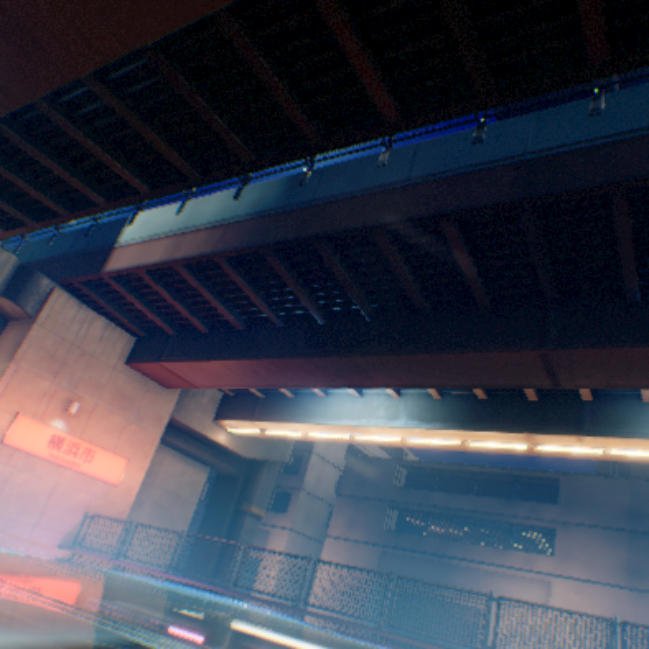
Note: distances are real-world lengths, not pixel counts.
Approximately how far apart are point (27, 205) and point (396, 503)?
91.0ft

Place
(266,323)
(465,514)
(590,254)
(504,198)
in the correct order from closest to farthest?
(504,198) → (590,254) → (266,323) → (465,514)

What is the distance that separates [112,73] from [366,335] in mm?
8585

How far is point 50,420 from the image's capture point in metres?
19.1

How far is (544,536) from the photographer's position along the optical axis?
29773 millimetres

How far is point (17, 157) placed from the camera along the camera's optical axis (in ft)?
48.0

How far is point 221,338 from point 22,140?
321 inches

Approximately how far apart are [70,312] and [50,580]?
17402 mm

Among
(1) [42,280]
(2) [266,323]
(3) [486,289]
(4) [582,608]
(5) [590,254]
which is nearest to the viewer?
(5) [590,254]

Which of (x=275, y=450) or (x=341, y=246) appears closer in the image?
(x=341, y=246)

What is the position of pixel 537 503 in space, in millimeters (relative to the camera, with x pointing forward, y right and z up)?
(30040, 13036, -10933)

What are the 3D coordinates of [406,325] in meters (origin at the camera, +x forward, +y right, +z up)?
(14.88, 2.39, -0.08)

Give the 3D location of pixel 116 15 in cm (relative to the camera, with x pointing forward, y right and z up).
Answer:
(806, -282, 423)

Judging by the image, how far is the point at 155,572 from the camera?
1585 cm

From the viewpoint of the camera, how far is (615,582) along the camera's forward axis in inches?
1010

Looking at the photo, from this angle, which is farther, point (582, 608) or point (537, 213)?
point (582, 608)

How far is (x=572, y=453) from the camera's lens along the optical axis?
56.2 feet

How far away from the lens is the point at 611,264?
11.4m

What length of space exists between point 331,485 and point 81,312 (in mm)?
27997

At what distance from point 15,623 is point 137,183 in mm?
13003

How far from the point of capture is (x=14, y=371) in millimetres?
18332

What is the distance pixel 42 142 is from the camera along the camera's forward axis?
13.8 metres

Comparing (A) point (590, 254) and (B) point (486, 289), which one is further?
(B) point (486, 289)
